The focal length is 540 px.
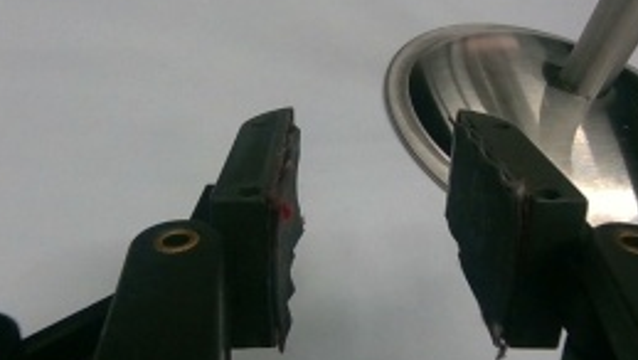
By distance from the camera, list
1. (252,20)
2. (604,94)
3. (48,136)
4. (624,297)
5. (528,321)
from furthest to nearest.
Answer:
1. (252,20)
2. (604,94)
3. (48,136)
4. (528,321)
5. (624,297)

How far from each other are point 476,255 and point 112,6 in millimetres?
205

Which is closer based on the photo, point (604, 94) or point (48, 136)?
point (48, 136)

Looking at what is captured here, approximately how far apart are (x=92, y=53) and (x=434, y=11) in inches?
6.69

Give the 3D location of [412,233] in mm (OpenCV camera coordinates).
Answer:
(29, 16, 168)

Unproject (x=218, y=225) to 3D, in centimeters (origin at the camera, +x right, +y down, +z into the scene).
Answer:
(-1.4, 0.6, 7.4)

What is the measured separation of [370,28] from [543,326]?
19.6 centimetres

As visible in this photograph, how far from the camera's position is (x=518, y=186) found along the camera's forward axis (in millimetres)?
77

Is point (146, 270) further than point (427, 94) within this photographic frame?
No

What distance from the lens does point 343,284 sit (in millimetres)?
152

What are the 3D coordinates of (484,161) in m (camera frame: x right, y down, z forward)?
(0.027, -0.003, 0.087)

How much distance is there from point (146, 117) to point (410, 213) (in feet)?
0.317

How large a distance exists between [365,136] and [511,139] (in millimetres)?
107

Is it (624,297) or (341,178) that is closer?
(624,297)

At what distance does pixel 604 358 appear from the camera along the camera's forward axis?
65 millimetres

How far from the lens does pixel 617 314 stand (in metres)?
0.061

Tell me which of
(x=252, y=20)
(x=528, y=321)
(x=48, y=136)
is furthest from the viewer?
(x=252, y=20)

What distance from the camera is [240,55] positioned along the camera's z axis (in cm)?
22.2

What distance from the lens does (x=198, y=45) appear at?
222 mm

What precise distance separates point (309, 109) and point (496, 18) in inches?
5.50

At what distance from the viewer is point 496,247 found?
0.273ft

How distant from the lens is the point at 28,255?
144 mm

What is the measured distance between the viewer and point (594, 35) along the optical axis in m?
0.191
